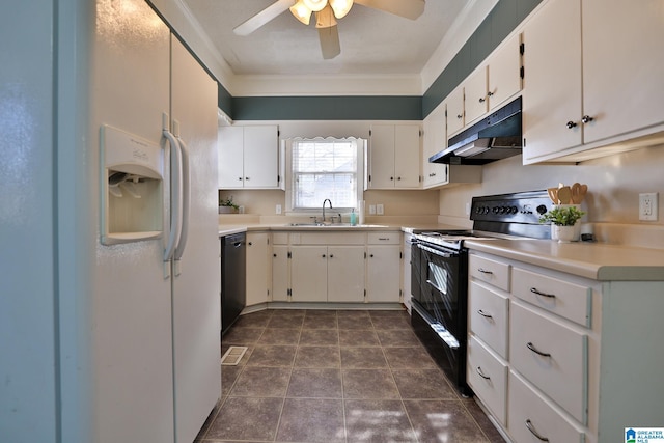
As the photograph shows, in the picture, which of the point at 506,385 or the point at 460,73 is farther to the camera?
the point at 460,73

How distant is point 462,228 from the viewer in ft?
9.47

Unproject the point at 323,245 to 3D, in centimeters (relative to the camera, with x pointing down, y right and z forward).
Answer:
(26, -10, 309)

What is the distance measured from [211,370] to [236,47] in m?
2.90

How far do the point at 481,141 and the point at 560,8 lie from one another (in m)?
0.71

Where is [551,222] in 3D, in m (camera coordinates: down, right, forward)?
(0.01, 1.21, 1.57)

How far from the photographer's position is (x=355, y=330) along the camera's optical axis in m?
2.61

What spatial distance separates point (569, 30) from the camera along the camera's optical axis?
4.18ft

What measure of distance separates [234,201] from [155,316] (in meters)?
2.81

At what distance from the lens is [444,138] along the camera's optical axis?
2.74 meters

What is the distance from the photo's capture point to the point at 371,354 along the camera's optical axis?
2.16 metres

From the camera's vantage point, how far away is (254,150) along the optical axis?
3.43 meters

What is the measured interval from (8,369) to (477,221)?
2702 mm

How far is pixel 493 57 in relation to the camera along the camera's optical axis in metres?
1.91

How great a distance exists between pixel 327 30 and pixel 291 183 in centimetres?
189

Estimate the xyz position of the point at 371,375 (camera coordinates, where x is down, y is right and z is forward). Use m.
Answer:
(1.01, 0.26, 1.88)

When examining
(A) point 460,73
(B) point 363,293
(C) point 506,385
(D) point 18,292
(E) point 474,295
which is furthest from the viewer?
(B) point 363,293

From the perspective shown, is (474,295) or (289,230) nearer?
(474,295)

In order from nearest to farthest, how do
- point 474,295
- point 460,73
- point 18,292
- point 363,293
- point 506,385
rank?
point 18,292 → point 506,385 → point 474,295 → point 460,73 → point 363,293

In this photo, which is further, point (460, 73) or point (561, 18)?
point (460, 73)

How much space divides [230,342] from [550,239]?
237cm

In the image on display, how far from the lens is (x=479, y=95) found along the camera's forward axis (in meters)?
2.09

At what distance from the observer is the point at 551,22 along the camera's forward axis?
1.38 metres
